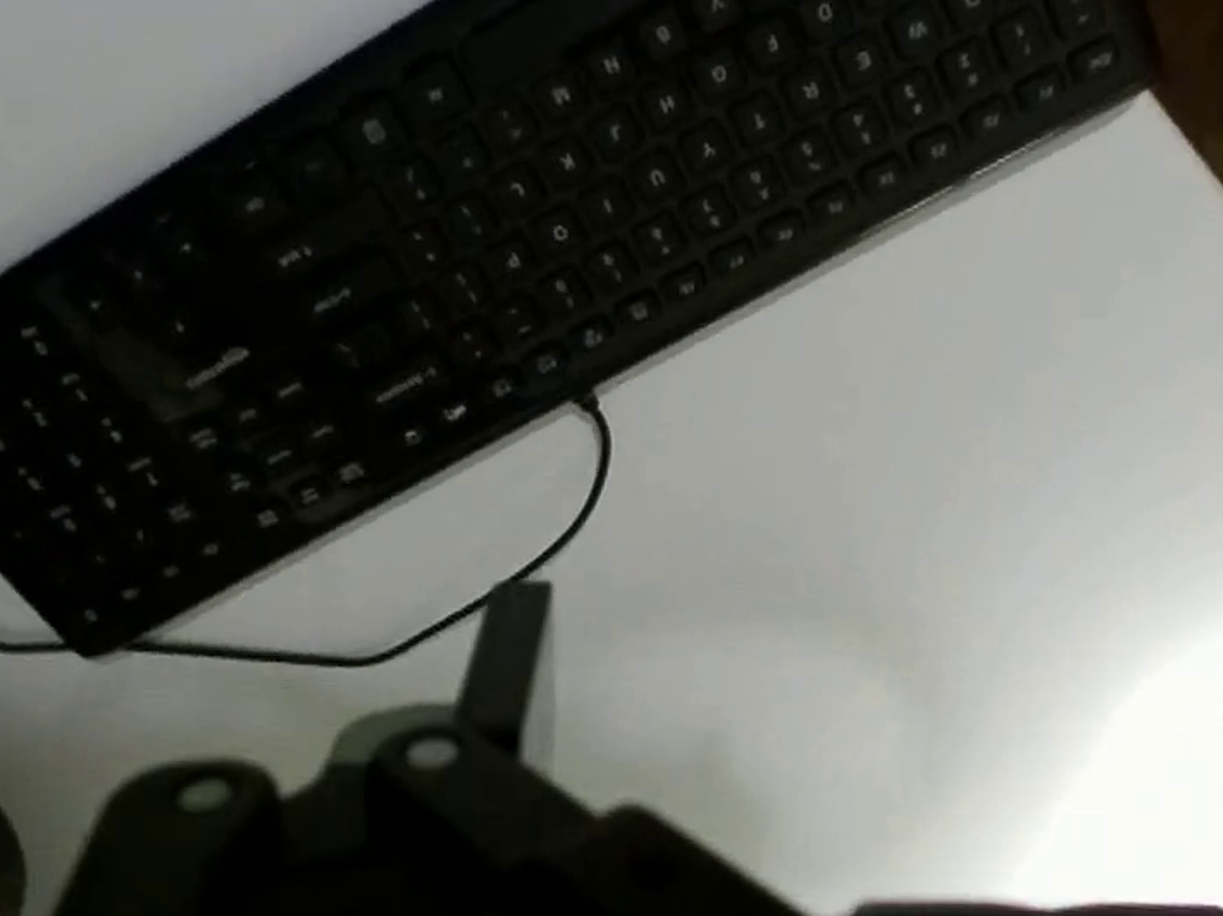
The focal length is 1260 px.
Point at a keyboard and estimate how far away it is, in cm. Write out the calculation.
Position in the image: (757, 52)
Edge pixels: (407, 19), (605, 380)
Size in the image = sqrt((605 - 407)**2 + (380 - 19)**2) = 412 px
True size ~ 13.5 cm
Distance = focal length * true size / size in the image = 1260 * 13.5 / 412 = 41.3 cm
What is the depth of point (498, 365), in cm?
44.7
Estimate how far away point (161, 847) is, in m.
0.100
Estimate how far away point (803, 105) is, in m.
0.405
